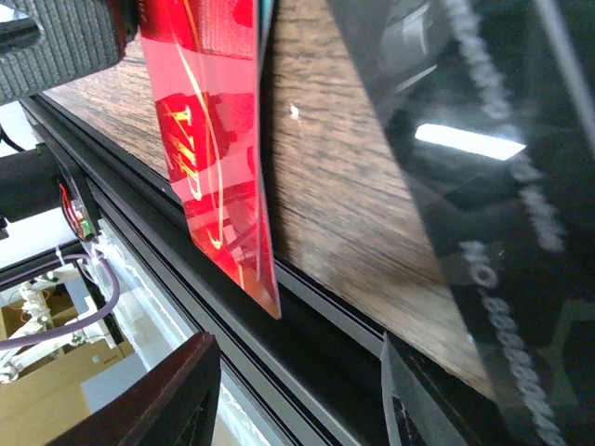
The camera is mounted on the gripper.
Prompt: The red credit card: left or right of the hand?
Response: left

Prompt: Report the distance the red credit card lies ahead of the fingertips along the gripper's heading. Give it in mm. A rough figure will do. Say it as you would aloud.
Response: nine millimetres

